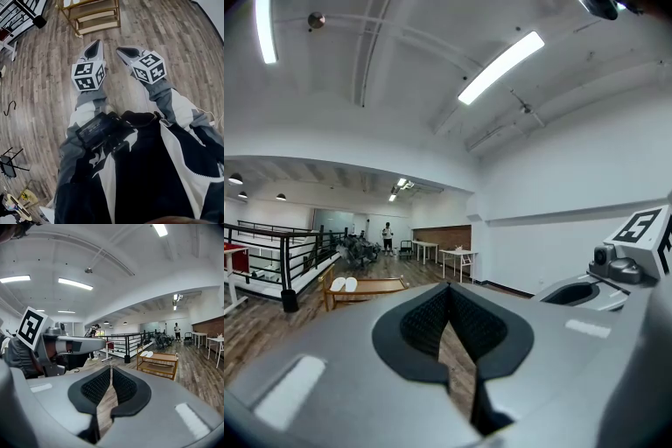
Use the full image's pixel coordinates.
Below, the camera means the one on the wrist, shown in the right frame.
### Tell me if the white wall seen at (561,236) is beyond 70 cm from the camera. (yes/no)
yes

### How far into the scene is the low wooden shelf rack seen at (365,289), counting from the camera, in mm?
Around 928 mm.

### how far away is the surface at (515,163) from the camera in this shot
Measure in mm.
Roughly 2273 mm from the viewpoint.

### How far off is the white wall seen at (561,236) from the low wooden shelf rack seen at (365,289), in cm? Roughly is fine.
Estimated: 257 cm.

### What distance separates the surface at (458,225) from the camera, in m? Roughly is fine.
I'd estimate 3.88 m.

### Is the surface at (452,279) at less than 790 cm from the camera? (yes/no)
yes

